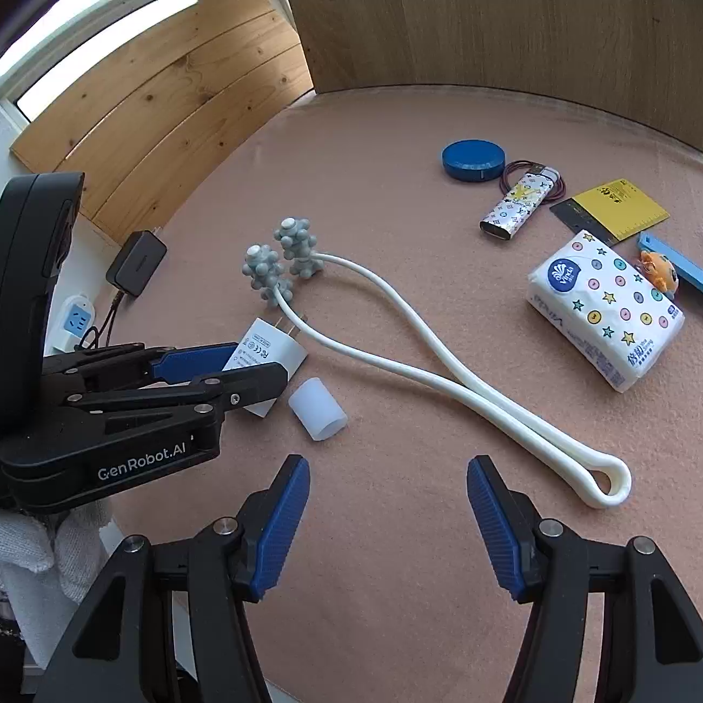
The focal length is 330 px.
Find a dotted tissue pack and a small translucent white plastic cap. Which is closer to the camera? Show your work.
Dotted tissue pack: pixel (590, 293), depth: about 13.3 cm
Small translucent white plastic cap: pixel (323, 418), depth: about 16.2 cm
Compare the depths: 13.3 < 16.2
Answer: dotted tissue pack
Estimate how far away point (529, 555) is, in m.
0.064
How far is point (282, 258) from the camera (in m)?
0.229
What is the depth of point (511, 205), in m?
0.184
